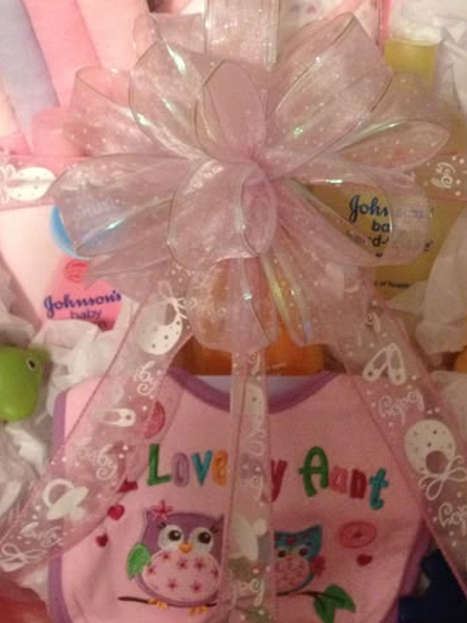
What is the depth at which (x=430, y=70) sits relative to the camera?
0.83 metres

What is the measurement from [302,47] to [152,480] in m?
0.32

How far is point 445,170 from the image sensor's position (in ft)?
2.44

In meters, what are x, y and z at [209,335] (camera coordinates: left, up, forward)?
(0.02, -0.01, 0.67)

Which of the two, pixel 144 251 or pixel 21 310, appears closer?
pixel 144 251

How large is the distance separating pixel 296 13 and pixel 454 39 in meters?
0.13

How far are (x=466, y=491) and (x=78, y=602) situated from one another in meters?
0.28

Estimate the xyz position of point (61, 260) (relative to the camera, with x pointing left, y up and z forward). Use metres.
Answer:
(0.13, 0.04, 0.81)

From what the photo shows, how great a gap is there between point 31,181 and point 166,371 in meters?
0.17

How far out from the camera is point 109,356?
2.58ft

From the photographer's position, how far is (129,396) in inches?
28.4

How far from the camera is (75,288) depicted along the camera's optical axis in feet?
2.65

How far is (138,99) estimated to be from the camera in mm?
633

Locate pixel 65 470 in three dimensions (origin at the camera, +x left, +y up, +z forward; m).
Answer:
(0.11, -0.11, 0.73)

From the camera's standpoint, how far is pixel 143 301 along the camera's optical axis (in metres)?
0.70

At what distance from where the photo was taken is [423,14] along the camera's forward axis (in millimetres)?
842

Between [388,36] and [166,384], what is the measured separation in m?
0.35

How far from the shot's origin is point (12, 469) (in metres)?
0.78

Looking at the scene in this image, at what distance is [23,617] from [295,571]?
0.70 feet
